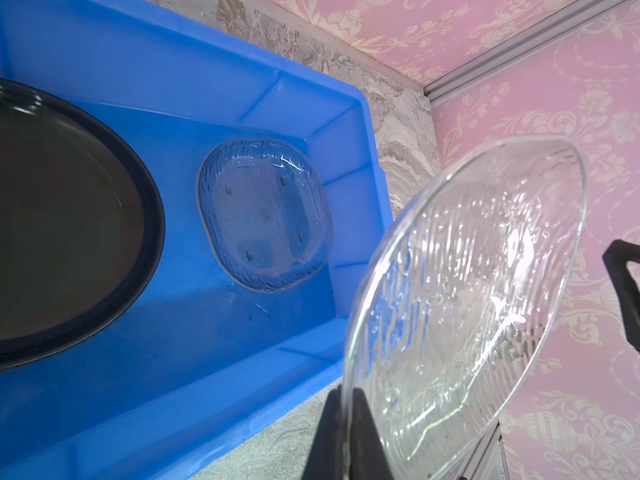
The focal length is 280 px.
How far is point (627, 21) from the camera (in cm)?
46.6
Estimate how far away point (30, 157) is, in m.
0.166
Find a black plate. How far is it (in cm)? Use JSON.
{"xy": [39, 223], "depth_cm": 16.8}
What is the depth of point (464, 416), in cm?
15.5
